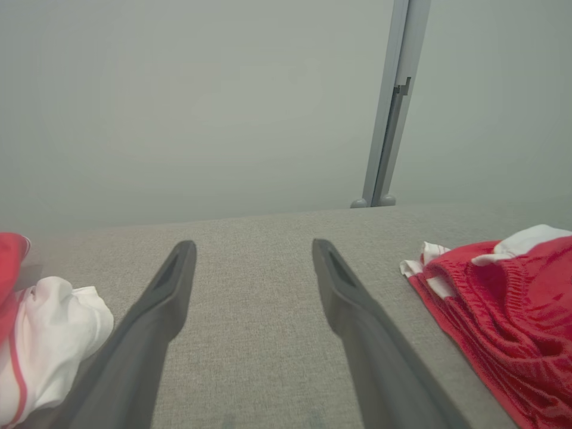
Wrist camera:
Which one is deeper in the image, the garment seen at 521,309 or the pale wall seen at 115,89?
I think the pale wall.
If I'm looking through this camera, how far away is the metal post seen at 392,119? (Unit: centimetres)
64.6 centimetres, roughly.
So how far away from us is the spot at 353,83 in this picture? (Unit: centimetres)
Maybe 57.8 centimetres.
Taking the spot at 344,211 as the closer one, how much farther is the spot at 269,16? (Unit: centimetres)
The spot at 269,16 is farther by 8.6 centimetres.
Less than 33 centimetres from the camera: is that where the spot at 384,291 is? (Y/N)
Y
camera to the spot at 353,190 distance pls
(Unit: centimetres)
It's roughly 70.0 centimetres from the lens.
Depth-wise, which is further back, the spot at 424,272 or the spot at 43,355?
The spot at 424,272.
